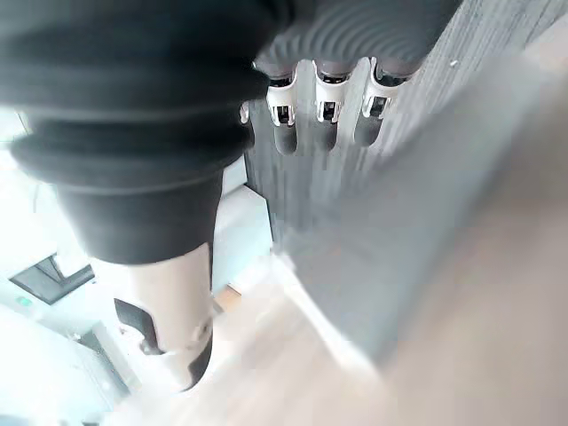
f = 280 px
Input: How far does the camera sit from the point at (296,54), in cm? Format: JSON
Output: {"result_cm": 8.7}
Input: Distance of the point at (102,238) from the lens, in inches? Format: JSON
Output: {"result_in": 2.8}
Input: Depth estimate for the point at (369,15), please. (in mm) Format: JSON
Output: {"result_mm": 70}
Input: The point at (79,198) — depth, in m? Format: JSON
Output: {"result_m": 0.065}
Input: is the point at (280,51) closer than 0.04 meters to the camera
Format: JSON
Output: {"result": false}
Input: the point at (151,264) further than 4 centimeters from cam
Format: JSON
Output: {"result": true}
